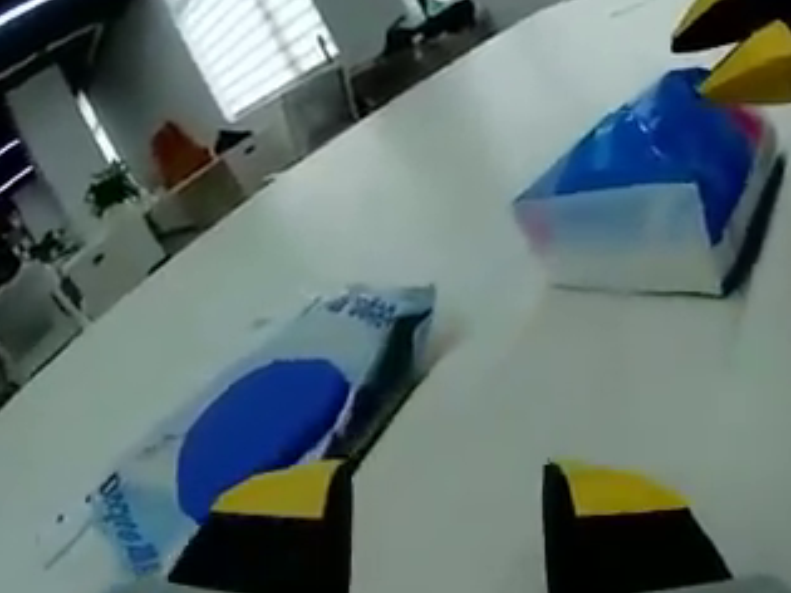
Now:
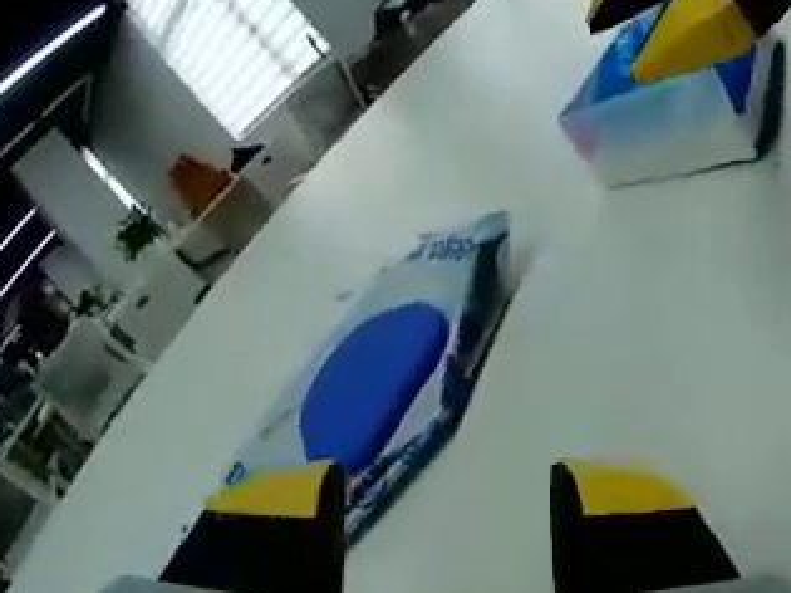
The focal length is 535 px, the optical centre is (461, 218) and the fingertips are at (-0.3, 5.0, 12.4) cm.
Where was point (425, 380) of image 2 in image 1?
[311, 446]
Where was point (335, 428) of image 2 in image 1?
[214, 467]
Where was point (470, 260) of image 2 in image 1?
[386, 331]
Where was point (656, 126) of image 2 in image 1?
[618, 235]
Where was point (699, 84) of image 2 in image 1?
[676, 199]
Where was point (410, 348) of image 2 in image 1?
[305, 405]
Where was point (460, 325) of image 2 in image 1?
[357, 397]
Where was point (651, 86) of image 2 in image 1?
[624, 188]
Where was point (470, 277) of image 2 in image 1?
[381, 349]
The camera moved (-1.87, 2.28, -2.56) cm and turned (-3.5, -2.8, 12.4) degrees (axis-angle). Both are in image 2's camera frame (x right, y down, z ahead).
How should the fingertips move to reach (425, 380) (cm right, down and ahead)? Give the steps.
Match in image 1: (311, 446)
Lens distortion: too large to triangulate
Depth ~ 26.4 cm
Right of the camera ~ -1.9 cm
Down from the camera ~ 8.3 cm
Offset = (right, down, depth) - fingertips = (-1.9, 8.3, 26.4) - (-0.3, 5.0, 12.4) = (-1.6, 3.3, 14.0) cm
Would closing now pinch that exact spot? no
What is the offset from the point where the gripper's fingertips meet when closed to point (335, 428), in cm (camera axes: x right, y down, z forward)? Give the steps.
Match in image 1: (214, 467)
Lens distortion: too large to triangulate
Depth ~ 26.8 cm
Right of the camera ~ -6.9 cm
Down from the camera ~ 11.3 cm
Offset = (right, down, depth) - fingertips = (-6.9, 11.3, 26.8) - (-0.3, 5.0, 12.4) = (-6.6, 6.3, 14.4) cm
Would closing now pinch that exact spot? no
